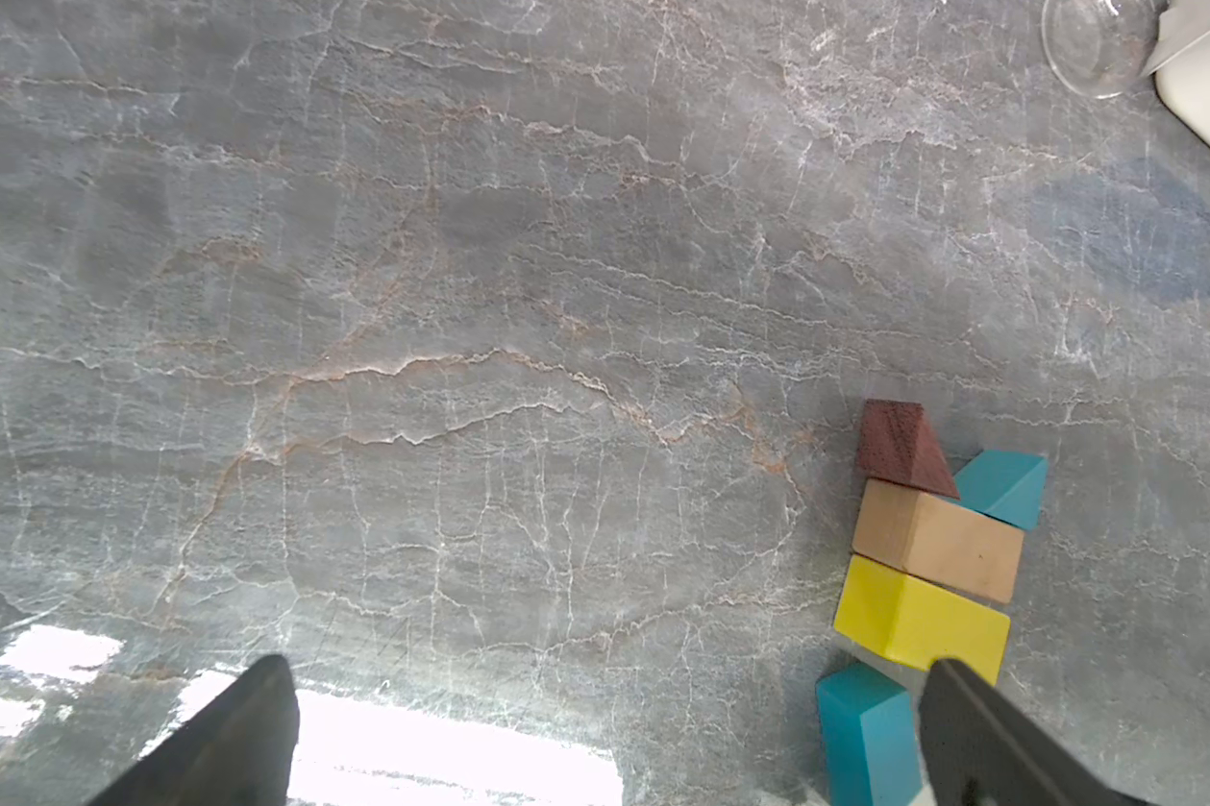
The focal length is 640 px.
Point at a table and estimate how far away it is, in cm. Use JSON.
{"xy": [361, 158], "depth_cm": 20.2}
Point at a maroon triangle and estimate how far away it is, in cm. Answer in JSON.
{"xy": [898, 446], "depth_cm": 25.0}
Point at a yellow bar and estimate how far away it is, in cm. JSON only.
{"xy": [914, 628], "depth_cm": 24.0}
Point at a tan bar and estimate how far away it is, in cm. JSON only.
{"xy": [941, 542], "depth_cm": 24.6}
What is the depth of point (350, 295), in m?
0.20
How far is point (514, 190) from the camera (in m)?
0.22
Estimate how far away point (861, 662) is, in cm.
26.8
